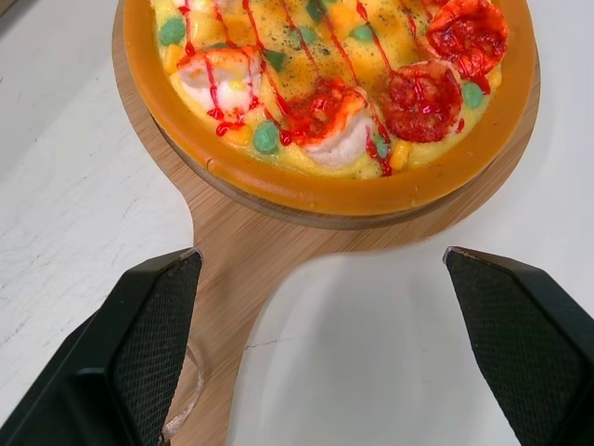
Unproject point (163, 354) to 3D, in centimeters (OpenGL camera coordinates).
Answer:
(-2.8, -2.7, -7.5)

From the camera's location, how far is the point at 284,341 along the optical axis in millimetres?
144

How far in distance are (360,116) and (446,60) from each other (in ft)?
0.149

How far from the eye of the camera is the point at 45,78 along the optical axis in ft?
0.538

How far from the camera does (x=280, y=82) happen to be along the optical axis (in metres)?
0.140

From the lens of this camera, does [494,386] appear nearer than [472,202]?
Yes

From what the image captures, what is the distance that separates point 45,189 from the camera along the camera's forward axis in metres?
0.153

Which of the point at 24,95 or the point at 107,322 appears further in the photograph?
the point at 24,95

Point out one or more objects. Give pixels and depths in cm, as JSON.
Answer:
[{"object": "peel handle", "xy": [232, 279], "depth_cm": 14.1}, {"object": "pizza", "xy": [334, 84], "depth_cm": 13.8}]

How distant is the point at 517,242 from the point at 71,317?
195 millimetres

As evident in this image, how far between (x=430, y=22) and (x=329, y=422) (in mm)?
168

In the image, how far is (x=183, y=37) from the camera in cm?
14.1

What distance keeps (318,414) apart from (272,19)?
15.9 centimetres

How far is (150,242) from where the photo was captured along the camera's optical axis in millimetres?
149

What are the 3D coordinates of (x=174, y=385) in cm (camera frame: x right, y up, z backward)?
(-2.8, -3.7, -8.2)

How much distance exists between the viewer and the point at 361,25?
15.2 centimetres

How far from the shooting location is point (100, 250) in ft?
0.487
